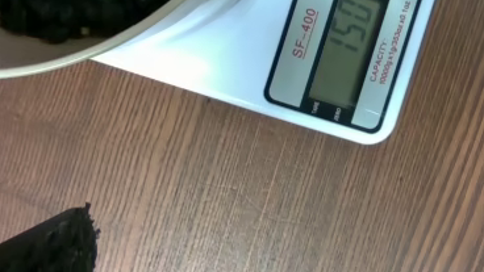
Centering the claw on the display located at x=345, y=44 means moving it 1.9 centimeters to the right and 0.4 centimeters up.
